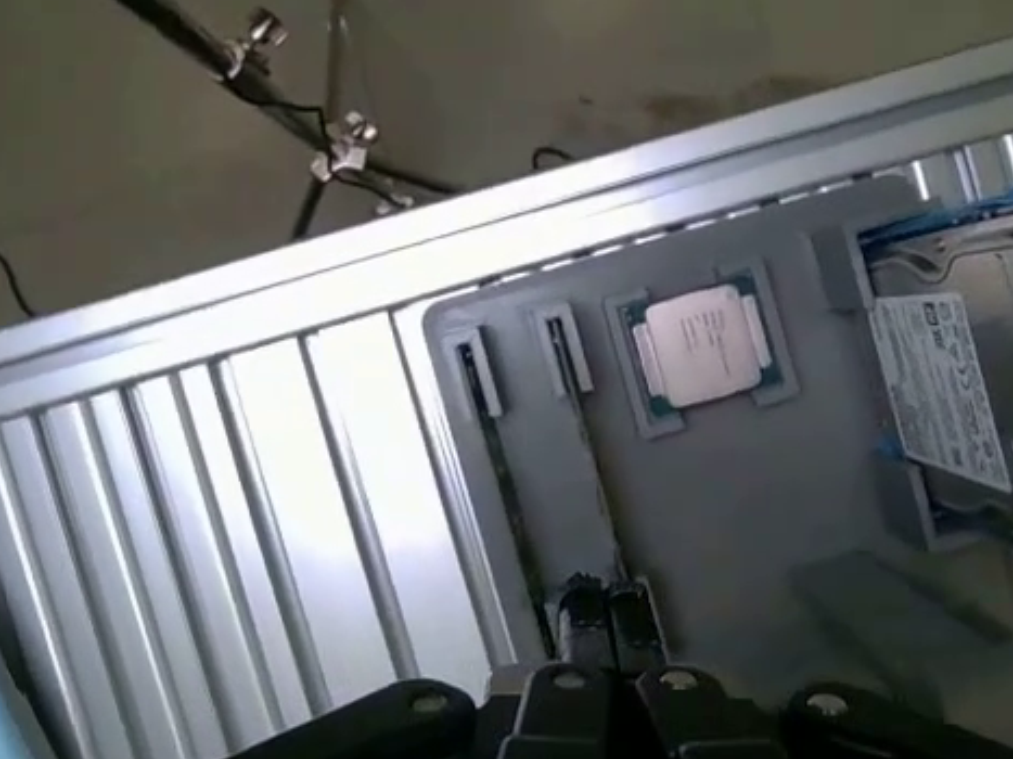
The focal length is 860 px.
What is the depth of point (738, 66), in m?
1.206
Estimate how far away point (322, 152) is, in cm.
79.0
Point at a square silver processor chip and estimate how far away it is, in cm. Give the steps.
Position in the image: (703, 341)
Edges: (639, 363), (763, 329)
Size in pixels = √((763 − 639)² + (363 − 329)²) = 129 px
Real size ≈ 5.0 cm
Depth = focal length × real size ÷ size in pixels = 860 × 5.0 ÷ 129 = 33.3 cm
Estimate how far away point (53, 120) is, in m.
1.231
